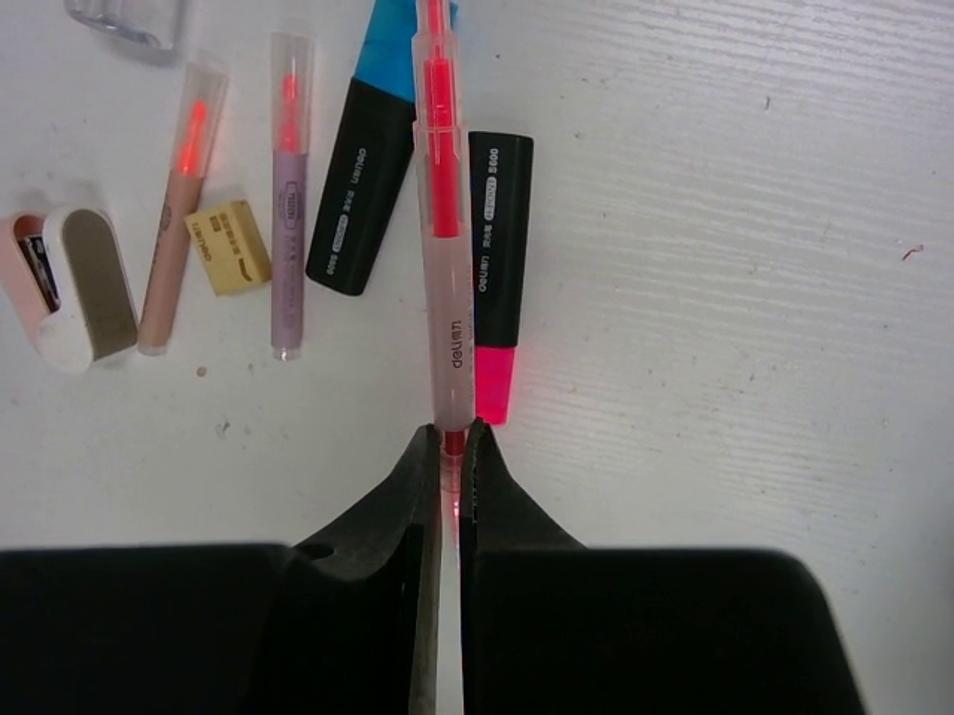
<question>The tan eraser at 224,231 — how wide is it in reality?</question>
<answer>Around 2.4 cm, I'd say.</answer>
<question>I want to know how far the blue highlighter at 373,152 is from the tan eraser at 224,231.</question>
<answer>Around 6.7 cm, point to point.</answer>
